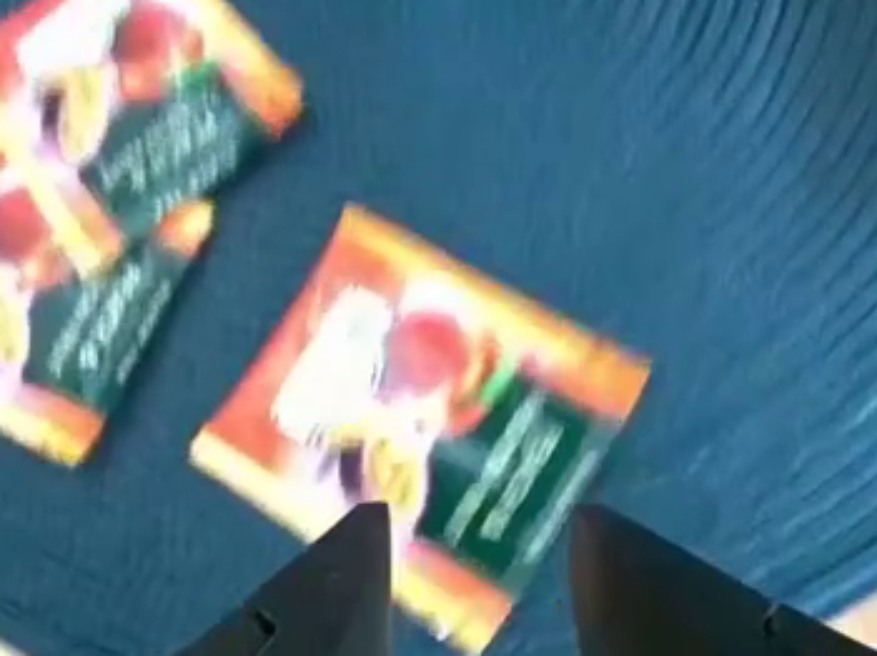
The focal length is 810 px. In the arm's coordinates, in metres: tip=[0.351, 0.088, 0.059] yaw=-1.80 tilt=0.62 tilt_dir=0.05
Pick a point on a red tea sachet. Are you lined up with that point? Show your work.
Red tea sachet: pixel (422, 431)
Spot straight below the gripper: (520, 552)
Error right in the image ≈ -0.020 m
Error up in the image ≈ 0.025 m
Image right, in the arm's axes = (cos(yaw), sin(yaw)) = (cos(-1.80), sin(-1.80)) = (-0.227, -0.974)
Image up, in the arm's axes = (-sin(yaw), cos(yaw)) = (0.974, -0.227)
Move = error right · image right + error up · image up = -0.020 · (-0.227, -0.974) + 0.025 · (0.974, -0.227) = (0.029, 0.014) m
Goal = tip + move = (0.351, 0.088) + (0.029, 0.014) = (0.380, 0.102) m
Length of the move = √(0.029² + 0.014²) = 0.032 m
Lined up (within 0.02 m)? 0.032 ≥ 0.02, so no
